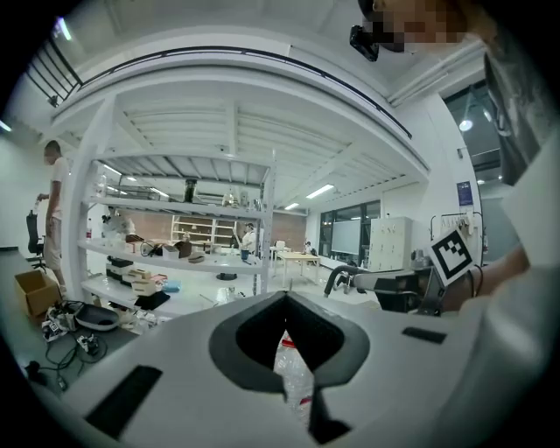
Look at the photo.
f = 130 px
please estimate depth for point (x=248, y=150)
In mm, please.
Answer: 2346
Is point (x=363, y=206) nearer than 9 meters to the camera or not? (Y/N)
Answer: Y
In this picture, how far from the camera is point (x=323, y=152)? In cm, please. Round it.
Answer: 227
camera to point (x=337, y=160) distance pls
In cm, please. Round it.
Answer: 231
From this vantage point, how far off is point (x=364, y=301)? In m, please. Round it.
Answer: 2.25
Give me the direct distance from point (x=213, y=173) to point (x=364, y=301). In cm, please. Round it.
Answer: 335
